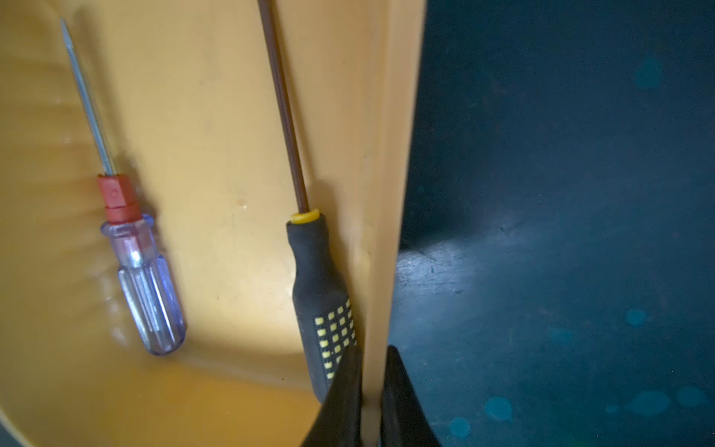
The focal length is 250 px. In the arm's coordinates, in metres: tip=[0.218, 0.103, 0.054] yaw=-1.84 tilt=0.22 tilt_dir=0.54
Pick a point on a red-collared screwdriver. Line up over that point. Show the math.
Red-collared screwdriver: at (132, 247)
Where the gripper would land: (372, 365)
Error right in the image ≈ -0.138 m
Error up in the image ≈ 0.020 m
Image right, in the arm's axes = (cos(yaw), sin(yaw)) = (cos(-1.84), sin(-1.84)) = (-0.266, -0.964)
Image up, in the arm's axes = (-sin(yaw), cos(yaw)) = (0.964, -0.266)
Move = error right × image right + error up × image up = -0.138 × (-0.266, -0.964) + 0.020 × (0.964, -0.266) = (0.056, 0.128) m
New position = tip + move = (0.218, 0.103) + (0.056, 0.128) = (0.274, 0.231) m
Distance to move = √(0.056² + 0.128²) = 0.140 m
Lined up before moving (within 0.02 m)? 0.140 ≥ 0.02, so no
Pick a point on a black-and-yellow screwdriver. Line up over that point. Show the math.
Black-and-yellow screwdriver: at (320, 294)
Where the gripper would land: (372, 365)
Error right in the image ≈ -0.027 m
Error up in the image ≈ 0.011 m
Image right, in the arm's axes = (cos(yaw), sin(yaw)) = (cos(-1.84), sin(-1.84)) = (-0.266, -0.964)
Image up, in the arm's axes = (-sin(yaw), cos(yaw)) = (0.964, -0.266)
Move = error right × image right + error up × image up = -0.027 × (-0.266, -0.964) + 0.011 × (0.964, -0.266) = (0.018, 0.023) m
New position = tip + move = (0.218, 0.103) + (0.018, 0.023) = (0.236, 0.126) m
Distance to move = √(0.018² + 0.023²) = 0.029 m
Lined up before moving (within 0.02 m)? 0.029 ≥ 0.02, so no
